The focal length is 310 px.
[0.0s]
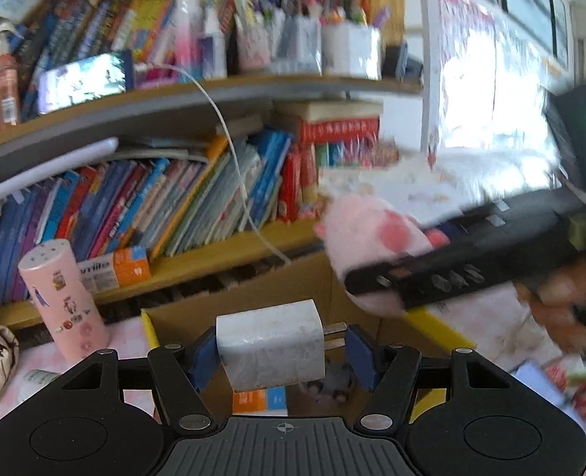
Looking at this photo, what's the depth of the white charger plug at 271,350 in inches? 5 inches.
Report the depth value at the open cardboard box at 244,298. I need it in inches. 13 inches.
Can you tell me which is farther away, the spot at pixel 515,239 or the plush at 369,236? The plush at 369,236.
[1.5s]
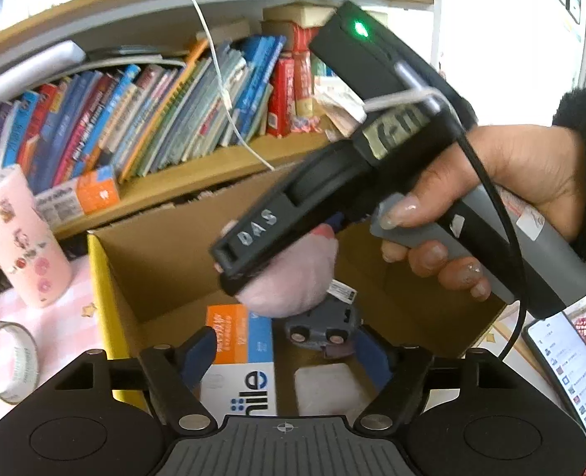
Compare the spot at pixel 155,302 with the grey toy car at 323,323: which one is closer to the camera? The grey toy car at 323,323.
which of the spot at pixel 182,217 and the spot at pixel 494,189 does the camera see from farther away The spot at pixel 182,217.
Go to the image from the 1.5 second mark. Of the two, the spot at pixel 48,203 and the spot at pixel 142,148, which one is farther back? The spot at pixel 142,148.
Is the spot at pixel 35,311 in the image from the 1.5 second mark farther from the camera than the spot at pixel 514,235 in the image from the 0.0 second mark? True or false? True.
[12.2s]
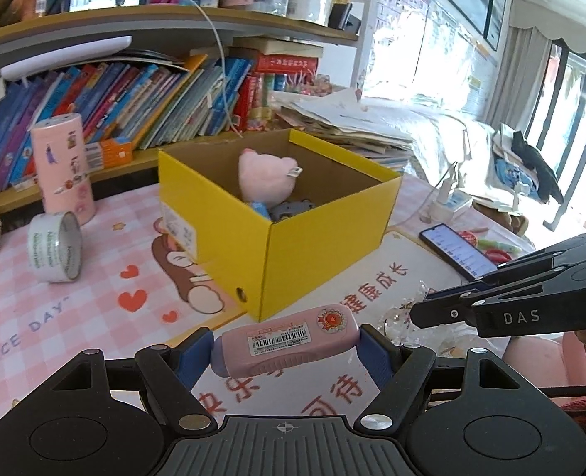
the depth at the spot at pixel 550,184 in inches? 85 inches.
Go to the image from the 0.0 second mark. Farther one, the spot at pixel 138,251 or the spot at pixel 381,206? The spot at pixel 138,251.
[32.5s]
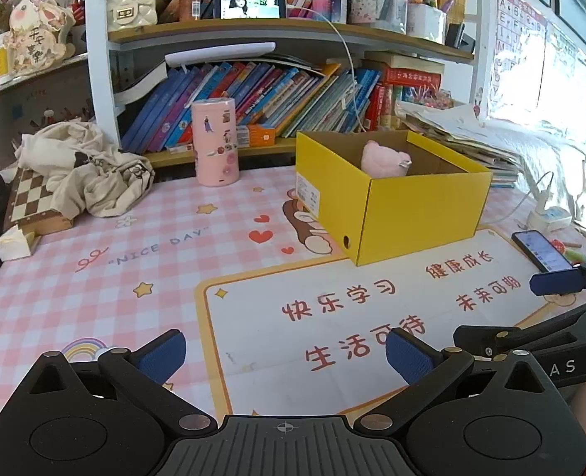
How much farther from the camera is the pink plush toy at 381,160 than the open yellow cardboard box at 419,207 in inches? 4 inches.
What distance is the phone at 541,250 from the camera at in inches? 16 inches.
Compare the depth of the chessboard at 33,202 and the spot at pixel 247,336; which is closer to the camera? The spot at pixel 247,336.
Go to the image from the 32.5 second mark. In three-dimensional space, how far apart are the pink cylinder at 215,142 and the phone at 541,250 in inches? 24 inches.
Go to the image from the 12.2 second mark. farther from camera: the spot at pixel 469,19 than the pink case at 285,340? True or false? True.
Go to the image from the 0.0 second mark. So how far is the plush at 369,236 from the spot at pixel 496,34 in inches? 65 inches.
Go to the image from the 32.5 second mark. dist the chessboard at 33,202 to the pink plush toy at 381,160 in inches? 24 inches.
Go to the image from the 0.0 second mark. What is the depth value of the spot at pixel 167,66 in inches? 15 inches.
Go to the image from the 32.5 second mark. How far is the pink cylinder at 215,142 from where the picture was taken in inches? 21 inches.
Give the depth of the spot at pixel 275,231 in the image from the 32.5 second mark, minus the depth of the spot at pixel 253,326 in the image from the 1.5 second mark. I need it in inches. 9 inches.
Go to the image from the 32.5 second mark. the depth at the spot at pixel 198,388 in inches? 9 inches.
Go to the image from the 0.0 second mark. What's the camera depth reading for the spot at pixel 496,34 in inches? 41 inches.
